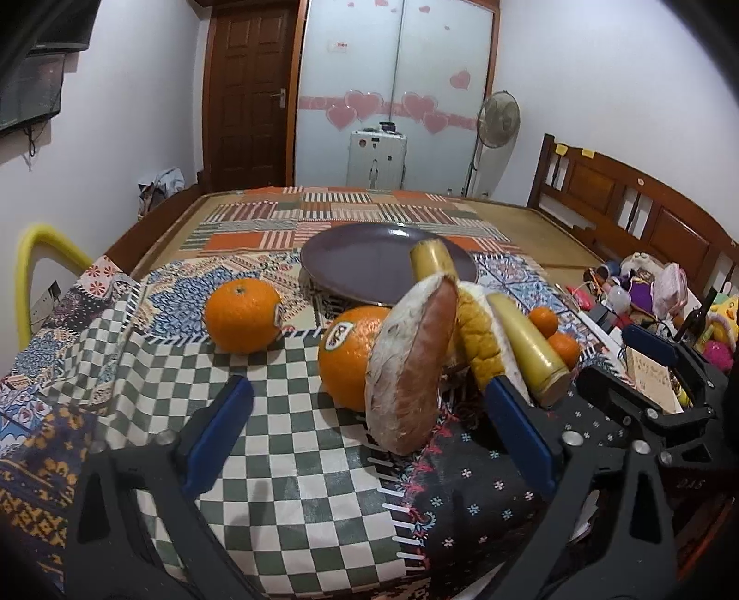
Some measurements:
Check the photo: how much farther is pixel (442,150) than pixel (286,217)? Measure in m.
1.080 meters.
Which is the far one, pixel (442,84) or pixel (418,477)?
Pixel (442,84).
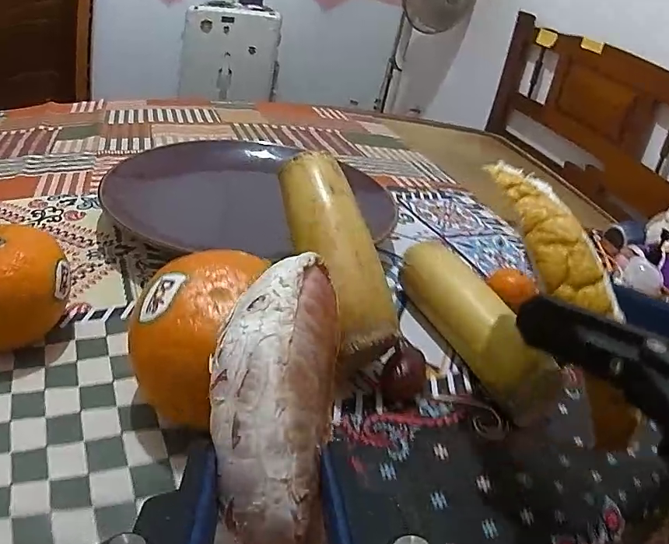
Check the photo: how much farther is pixel (290,70) than pixel (519,82)? Measure in m.
0.505 meters.
Which is the far one, pixel (288,423) or pixel (239,107)?
Pixel (239,107).
